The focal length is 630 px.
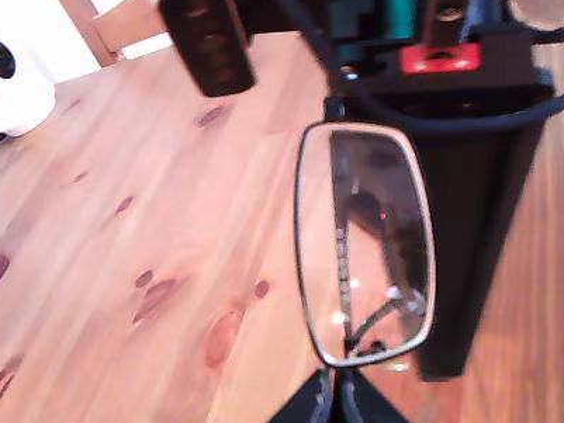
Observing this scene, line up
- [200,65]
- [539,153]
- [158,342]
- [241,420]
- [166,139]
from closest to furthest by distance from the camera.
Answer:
[200,65] → [241,420] → [539,153] → [158,342] → [166,139]

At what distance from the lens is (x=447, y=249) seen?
0.181m

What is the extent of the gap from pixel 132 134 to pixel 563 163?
418 millimetres

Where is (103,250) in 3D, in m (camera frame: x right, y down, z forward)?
(-0.141, 0.032, 0.512)

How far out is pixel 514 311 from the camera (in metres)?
0.291

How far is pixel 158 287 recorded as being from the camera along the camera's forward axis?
44.2 cm

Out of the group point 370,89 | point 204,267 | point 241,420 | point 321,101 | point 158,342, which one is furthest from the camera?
point 321,101

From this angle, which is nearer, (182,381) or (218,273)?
(182,381)

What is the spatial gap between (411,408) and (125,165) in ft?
1.280

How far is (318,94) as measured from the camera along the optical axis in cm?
50.7

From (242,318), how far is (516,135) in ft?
0.772

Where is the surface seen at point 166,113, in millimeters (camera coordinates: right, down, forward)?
(-110, -94, 623)

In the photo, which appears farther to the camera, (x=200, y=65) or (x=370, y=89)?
(x=200, y=65)

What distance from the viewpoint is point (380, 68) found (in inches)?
7.50

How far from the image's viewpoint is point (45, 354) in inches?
17.93

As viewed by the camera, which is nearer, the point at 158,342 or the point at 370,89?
the point at 370,89

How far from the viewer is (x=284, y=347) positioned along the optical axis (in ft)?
1.140

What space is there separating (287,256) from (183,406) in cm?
10.9

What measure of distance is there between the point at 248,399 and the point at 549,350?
0.508 ft

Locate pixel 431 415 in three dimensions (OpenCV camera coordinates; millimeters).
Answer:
(67, 91, 277)

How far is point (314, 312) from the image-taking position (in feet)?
0.409

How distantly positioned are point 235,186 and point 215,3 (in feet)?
0.880

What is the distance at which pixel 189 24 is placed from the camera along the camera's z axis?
0.220 meters
